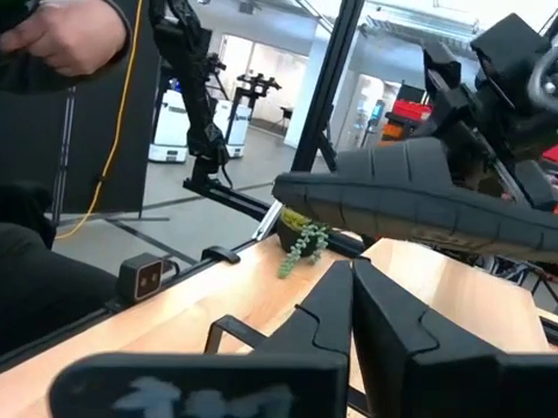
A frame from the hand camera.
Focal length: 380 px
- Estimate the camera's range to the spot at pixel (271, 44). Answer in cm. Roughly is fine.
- 499 cm.
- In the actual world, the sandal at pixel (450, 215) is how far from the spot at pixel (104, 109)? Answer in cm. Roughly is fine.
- 234 cm.
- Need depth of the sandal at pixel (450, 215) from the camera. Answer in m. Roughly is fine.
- 0.18 m.
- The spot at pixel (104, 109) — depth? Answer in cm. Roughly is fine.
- 219 cm.
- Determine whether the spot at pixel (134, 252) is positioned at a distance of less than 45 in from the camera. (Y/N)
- N.
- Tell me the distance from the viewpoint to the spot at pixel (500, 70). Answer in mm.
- 250 mm.
